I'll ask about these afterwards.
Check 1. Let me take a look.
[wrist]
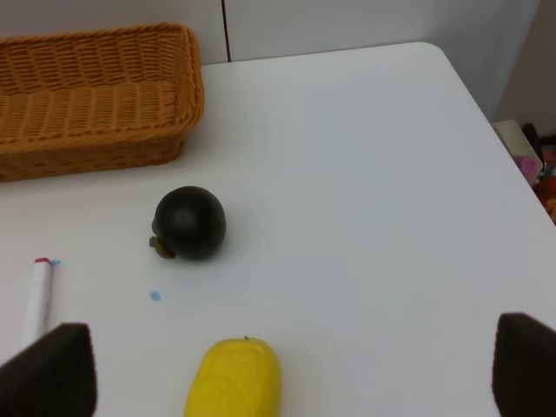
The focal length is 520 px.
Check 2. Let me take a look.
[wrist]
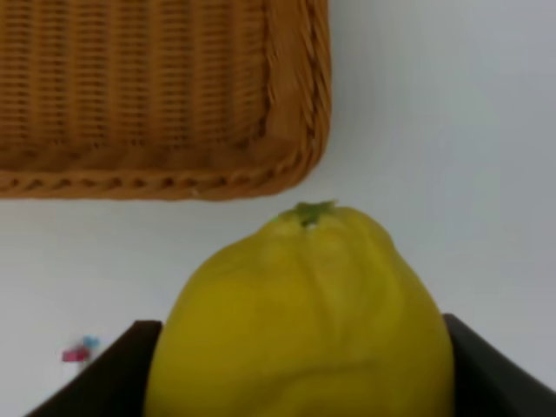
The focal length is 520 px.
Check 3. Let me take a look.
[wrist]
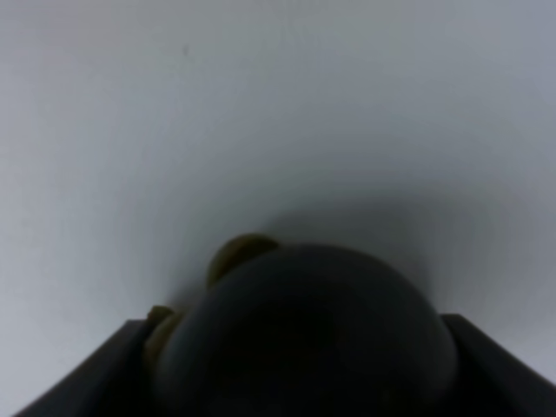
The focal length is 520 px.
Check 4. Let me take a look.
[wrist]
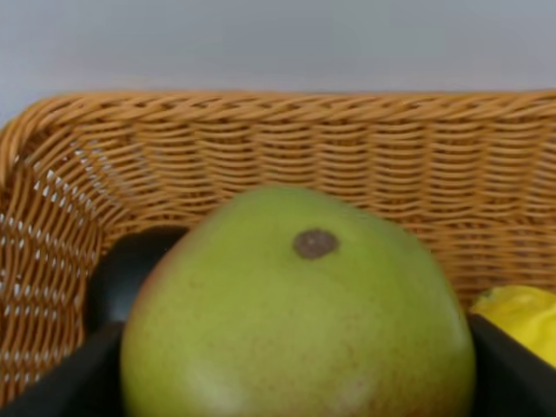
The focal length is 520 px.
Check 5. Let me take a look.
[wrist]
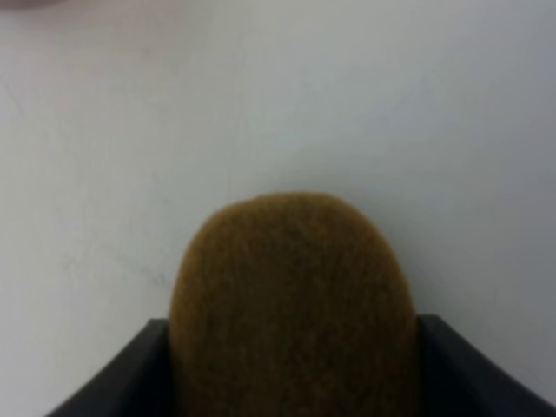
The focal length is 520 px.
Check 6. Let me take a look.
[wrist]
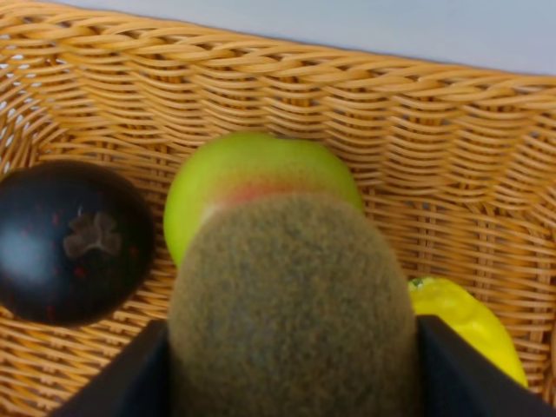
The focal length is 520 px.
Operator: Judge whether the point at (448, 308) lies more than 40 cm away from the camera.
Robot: No.
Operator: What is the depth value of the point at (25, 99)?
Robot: Approx. 22.5 cm.
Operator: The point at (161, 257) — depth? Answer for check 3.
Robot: Approx. 13.9 cm.
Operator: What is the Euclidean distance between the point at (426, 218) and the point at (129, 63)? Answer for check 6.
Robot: Approx. 13.7 cm.
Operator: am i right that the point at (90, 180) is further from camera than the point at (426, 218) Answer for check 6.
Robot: No.
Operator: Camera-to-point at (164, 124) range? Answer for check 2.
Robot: Approx. 31.5 cm.
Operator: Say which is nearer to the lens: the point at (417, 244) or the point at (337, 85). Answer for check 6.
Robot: The point at (337, 85).
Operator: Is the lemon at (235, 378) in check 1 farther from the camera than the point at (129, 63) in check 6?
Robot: Yes.
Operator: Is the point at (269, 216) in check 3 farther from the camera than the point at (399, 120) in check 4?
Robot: No.
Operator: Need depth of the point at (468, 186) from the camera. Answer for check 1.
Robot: Approx. 51.6 cm.
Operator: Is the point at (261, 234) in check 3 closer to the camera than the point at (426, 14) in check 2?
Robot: Yes.
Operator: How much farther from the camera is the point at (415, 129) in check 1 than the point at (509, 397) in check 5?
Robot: 49.4 cm.
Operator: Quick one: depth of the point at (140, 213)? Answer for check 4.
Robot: Approx. 25.6 cm.
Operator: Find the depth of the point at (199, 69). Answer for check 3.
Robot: Approx. 12.5 cm.
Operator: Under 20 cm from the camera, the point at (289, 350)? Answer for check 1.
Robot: No.
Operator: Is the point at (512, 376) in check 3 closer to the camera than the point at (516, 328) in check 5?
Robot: Yes.
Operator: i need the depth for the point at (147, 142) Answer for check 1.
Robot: Approx. 49.6 cm.
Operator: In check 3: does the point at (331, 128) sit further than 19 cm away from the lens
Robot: No.
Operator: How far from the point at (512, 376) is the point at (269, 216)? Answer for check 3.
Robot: Approx. 6.5 cm.
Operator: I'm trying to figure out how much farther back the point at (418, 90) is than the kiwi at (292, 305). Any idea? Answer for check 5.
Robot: Approx. 2.7 cm.
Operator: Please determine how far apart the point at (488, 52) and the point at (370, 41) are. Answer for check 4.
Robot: Approx. 4.9 cm.
